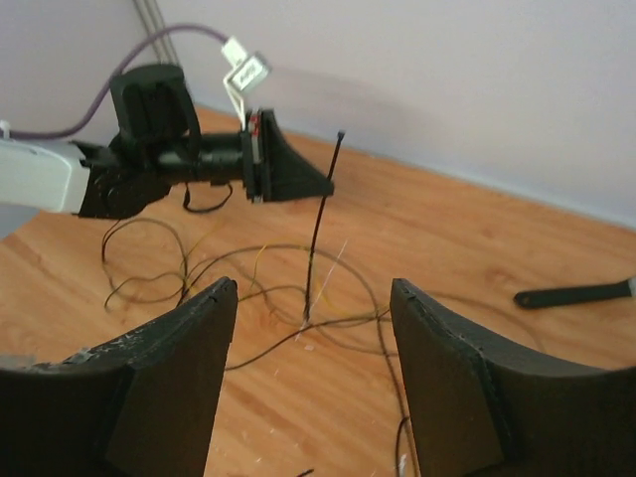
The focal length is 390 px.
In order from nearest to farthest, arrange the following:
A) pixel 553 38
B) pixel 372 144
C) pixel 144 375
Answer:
pixel 144 375 → pixel 553 38 → pixel 372 144

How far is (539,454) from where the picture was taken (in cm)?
5.7

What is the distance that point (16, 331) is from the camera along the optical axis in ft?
1.736

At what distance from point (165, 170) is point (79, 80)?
47.5cm

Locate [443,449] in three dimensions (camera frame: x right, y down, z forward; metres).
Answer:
(0.030, 0.050, 0.090)

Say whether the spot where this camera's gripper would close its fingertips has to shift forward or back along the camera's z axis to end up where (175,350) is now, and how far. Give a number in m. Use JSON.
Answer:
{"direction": "back", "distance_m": 0.063}

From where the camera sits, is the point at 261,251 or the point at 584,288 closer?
the point at 584,288

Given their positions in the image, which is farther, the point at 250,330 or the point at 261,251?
the point at 261,251

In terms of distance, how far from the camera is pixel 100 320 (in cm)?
52.3

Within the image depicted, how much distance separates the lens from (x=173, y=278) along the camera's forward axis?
1.821 feet

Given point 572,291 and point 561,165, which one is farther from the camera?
point 561,165

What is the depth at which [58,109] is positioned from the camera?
709 mm

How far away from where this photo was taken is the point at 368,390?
41.7 cm

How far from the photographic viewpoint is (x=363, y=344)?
17.79 inches

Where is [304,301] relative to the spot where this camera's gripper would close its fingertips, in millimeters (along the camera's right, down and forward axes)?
(-7, 65, 352)

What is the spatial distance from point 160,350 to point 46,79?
80.2cm

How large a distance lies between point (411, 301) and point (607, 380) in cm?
7.9

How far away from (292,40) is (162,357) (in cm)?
65.8

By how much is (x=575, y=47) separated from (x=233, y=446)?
1.873ft

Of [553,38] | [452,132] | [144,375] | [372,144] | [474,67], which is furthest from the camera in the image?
[372,144]

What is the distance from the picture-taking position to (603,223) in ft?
1.698

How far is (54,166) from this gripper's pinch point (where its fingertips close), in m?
0.302

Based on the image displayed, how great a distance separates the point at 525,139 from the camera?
20.83 inches

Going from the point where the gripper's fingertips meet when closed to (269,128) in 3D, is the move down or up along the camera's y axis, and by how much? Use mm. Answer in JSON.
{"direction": "up", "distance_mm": 135}

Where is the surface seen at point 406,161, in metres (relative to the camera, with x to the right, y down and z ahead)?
(0.158, -0.129, 0.667)

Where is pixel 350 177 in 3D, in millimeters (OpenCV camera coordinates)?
(59, -98, 647)

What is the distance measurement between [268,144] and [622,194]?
46.8 cm
